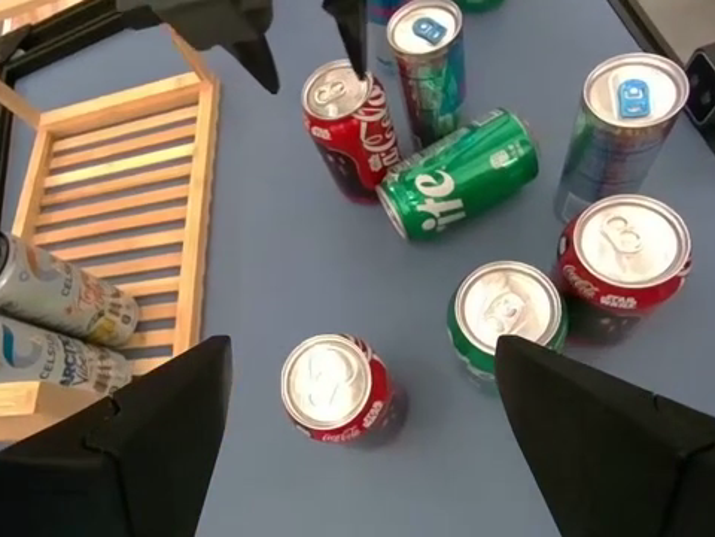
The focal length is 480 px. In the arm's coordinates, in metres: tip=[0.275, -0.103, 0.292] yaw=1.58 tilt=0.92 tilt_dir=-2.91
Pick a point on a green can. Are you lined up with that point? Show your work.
Green can: at (471, 170)
Spot straight below the gripper: (445, 495)
Offset right in the picture ≈ 0.054 m
Offset up in the picture ≈ 0.217 m
Picture right, in the arm's axes = (cos(yaw), sin(yaw)) = (cos(1.58), sin(1.58)) = (-0.009, 1.000)
Picture up, in the arm's axes = (-sin(yaw), cos(yaw)) = (-1.000, -0.009)
Move = offset right * picture right + offset up * picture up = 0.054 * (-0.009, 1.000) + 0.217 * (-1.000, -0.009) = (-0.217, 0.052) m
Goal = tip + move = (0.275, -0.103) + (-0.217, 0.052) = (0.058, -0.051) m
Distance to move = sqrt((-0.217)^2 + 0.052^2) = 0.223 m
Lined up (within 0.02 m)? 0.223 >= 0.02, so no
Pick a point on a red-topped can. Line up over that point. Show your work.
Red-topped can: at (341, 396)
Spot straight below the gripper: (445, 495)
Offset right in the picture ≈ -0.045 m
Offset up in the picture ≈ 0.040 m
Picture right, in the arm's axes = (cos(yaw), sin(yaw)) = (cos(1.58), sin(1.58)) = (-0.009, 1.000)
Picture up, in the arm's axes = (-sin(yaw), cos(yaw)) = (-1.000, -0.009)
Move = offset right * picture right + offset up * picture up = -0.045 * (-0.009, 1.000) + 0.040 * (-1.000, -0.009) = (-0.040, -0.045) m
Goal = tip + move = (0.275, -0.103) + (-0.040, -0.045) = (0.235, -0.148) m
Distance to move = sqrt((-0.040)^2 + (-0.045)^2) = 0.060 m
Already lined up (within 0.02 m)? 0.060 >= 0.02, so no
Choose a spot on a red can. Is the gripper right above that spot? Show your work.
Red can: at (349, 126)
Spot straight below the gripper: (445, 495)
Offset right in the picture ≈ -0.029 m
Offset up in the picture ≈ 0.229 m
Picture right, in the arm's axes = (cos(yaw), sin(yaw)) = (cos(1.58), sin(1.58)) = (-0.009, 1.000)
Picture up, in the arm's axes = (-sin(yaw), cos(yaw)) = (-1.000, -0.009)
Move = offset right * picture right + offset up * picture up = -0.029 * (-0.009, 1.000) + 0.229 * (-1.000, -0.009) = (-0.229, -0.031) m
Goal = tip + move = (0.275, -0.103) + (-0.229, -0.031) = (0.046, -0.134) m
Distance to move = sqrt((-0.229)^2 + (-0.031)^2) = 0.231 m
Lined up (within 0.02 m)? 0.231 >= 0.02, so no
